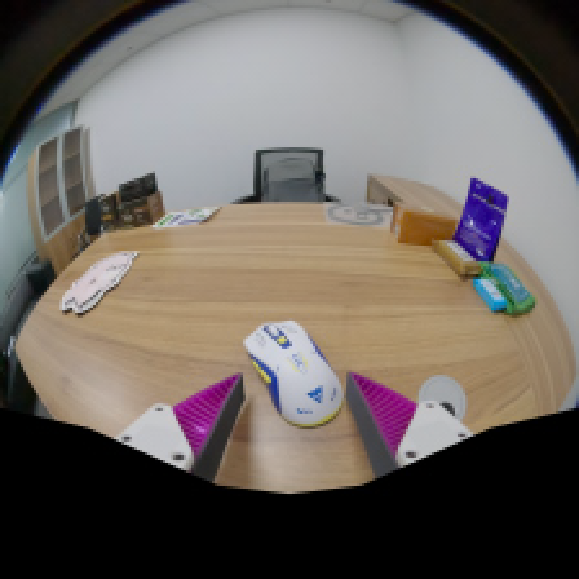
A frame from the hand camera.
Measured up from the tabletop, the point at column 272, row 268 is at 0 mm.
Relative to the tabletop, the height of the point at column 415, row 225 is 45 mm.
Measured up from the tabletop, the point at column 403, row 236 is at 17 mm.
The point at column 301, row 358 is 35 mm above the tabletop.
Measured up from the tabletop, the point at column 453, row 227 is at 54 mm.
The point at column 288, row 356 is 36 mm above the tabletop.
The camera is 203 mm above the tabletop.
